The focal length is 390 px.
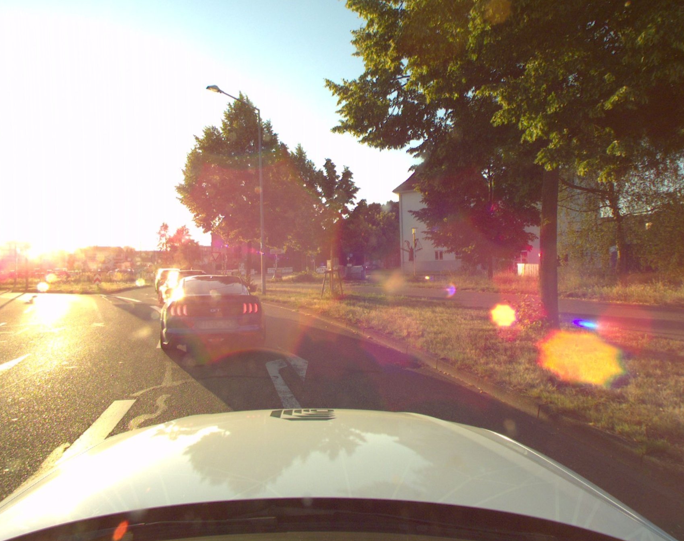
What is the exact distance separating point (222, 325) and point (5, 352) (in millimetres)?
4522

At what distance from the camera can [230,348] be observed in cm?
685

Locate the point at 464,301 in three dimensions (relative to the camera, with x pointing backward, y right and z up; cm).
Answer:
(-1510, 442, -113)

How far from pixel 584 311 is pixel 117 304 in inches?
723

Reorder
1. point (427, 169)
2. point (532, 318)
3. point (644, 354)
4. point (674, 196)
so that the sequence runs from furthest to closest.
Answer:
point (674, 196), point (427, 169), point (532, 318), point (644, 354)

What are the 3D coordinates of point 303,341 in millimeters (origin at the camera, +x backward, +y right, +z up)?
(-8105, -863, -1461)

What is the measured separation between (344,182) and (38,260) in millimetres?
33695

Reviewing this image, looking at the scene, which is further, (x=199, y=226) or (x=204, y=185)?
(x=199, y=226)

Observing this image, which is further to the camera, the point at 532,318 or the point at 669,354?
the point at 532,318

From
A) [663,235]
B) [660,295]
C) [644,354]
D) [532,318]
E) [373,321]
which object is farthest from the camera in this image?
[663,235]

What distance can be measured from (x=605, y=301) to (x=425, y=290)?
853 cm

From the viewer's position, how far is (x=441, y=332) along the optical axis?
27.2 ft

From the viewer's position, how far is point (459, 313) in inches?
481

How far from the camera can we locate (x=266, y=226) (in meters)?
21.8

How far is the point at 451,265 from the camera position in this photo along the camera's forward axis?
2178 inches

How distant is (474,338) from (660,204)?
705 inches

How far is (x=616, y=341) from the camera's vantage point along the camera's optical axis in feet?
25.3

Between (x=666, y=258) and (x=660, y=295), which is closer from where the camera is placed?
(x=660, y=295)

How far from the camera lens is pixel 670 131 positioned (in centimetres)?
551

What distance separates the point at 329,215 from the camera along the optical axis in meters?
16.0

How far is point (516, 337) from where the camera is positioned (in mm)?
7499

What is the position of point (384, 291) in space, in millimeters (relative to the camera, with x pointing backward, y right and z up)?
(-21163, 2126, -1078)

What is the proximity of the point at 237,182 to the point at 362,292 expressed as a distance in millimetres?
9588
